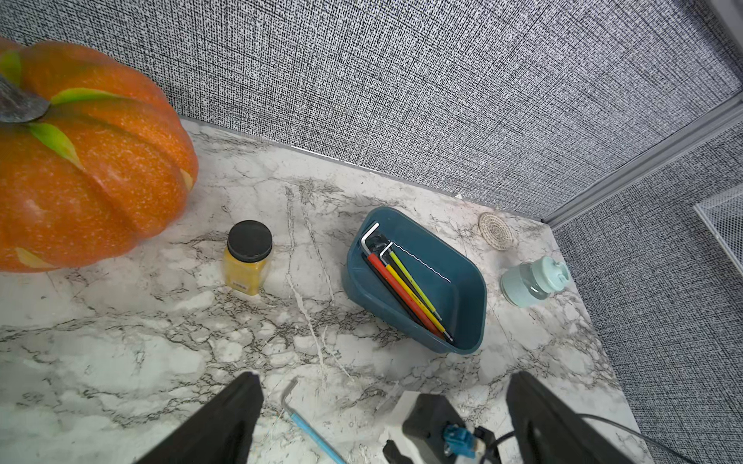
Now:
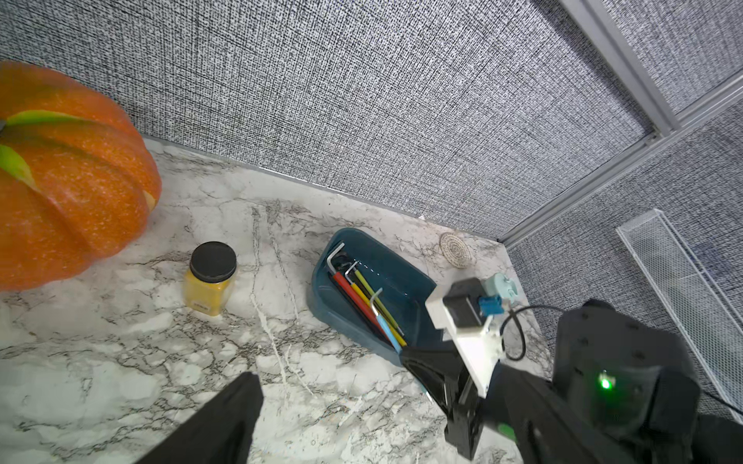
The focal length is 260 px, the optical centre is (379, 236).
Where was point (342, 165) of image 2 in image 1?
[375, 141]
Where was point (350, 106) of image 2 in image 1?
[384, 74]
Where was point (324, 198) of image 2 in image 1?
[356, 177]
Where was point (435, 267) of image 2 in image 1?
[474, 249]
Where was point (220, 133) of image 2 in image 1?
[252, 111]
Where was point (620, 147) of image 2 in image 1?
[705, 107]
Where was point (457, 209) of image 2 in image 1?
[498, 186]
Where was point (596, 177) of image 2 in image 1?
[669, 146]
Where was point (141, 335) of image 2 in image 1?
[186, 313]
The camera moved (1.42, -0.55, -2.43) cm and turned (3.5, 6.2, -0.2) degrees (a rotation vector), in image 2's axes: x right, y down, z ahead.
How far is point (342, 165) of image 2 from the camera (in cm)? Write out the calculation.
Match in image 1: (375, 141)
Lens distortion: small
Without the rotation = (375, 141) rotated by (-3.5, -6.2, 0.2) degrees = (347, 158)
Parallax in y = 158 - 165 = -7 px, too small to triangulate
Estimated depth ≈ 55.9 cm
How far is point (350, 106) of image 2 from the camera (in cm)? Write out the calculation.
Match in image 1: (384, 74)
Lens distortion: small, but non-square pixels can throw off triangulation
Estimated depth ≈ 46.9 cm
